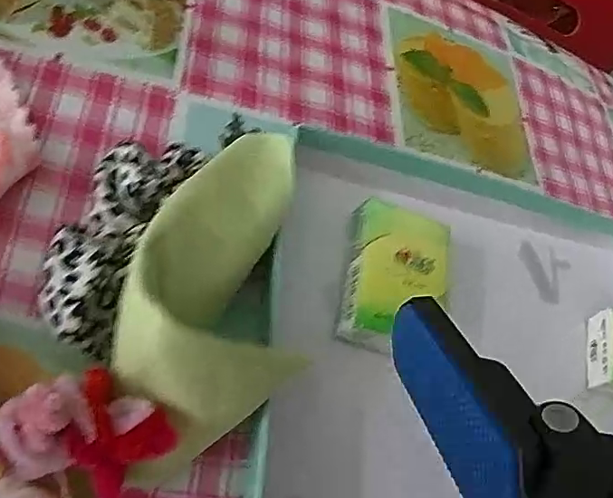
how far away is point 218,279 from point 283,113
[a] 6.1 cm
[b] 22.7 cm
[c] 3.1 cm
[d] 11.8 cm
[d]
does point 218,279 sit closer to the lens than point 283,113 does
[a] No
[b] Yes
[b]
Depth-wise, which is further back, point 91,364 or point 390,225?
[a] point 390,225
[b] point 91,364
[a]
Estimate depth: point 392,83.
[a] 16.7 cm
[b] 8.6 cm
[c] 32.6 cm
[c]
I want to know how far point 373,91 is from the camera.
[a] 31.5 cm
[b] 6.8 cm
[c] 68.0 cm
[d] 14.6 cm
[a]
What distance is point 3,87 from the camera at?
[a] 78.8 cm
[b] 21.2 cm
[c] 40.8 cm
[b]
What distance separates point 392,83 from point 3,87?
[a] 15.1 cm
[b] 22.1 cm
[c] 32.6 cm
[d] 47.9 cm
[b]
